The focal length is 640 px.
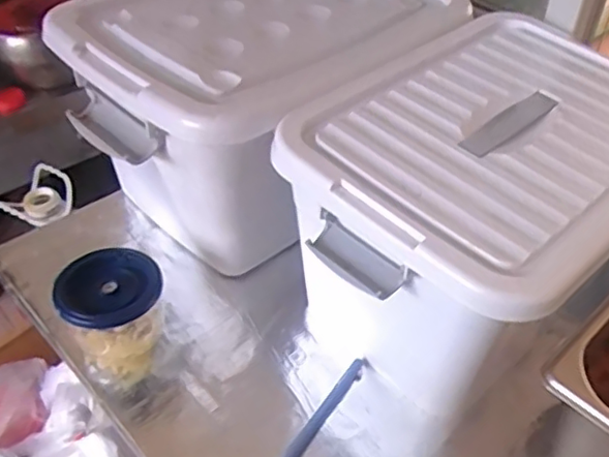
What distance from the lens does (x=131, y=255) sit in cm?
66.2

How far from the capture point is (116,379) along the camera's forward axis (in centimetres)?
65.9

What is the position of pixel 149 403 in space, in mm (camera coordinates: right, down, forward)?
(-151, 172, 625)

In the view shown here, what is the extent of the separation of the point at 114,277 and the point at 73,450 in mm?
219

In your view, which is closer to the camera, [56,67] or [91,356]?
[91,356]

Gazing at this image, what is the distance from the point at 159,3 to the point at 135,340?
38.9 centimetres

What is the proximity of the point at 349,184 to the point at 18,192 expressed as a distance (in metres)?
1.143

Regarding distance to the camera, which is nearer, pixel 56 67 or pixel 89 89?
pixel 89 89

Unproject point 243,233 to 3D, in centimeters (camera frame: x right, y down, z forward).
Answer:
(-6.6, 0.5, 69.9)

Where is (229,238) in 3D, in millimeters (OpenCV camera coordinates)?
(-82, 11, 704)

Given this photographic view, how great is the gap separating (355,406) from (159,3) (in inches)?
19.88

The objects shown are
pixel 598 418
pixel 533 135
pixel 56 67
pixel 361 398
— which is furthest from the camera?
pixel 56 67

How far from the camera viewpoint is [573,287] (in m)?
0.459

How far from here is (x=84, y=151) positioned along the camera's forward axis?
1512 millimetres

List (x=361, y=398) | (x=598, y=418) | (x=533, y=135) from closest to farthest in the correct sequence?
(x=598, y=418) → (x=533, y=135) → (x=361, y=398)

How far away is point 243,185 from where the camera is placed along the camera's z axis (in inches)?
24.98

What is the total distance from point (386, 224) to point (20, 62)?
4.037 feet

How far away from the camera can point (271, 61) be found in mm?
637

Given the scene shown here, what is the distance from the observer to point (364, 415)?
618 millimetres

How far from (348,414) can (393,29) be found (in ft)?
1.366

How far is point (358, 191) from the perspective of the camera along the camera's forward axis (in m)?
0.502

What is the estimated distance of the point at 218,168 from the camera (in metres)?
0.608

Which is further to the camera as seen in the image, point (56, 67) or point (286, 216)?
point (56, 67)
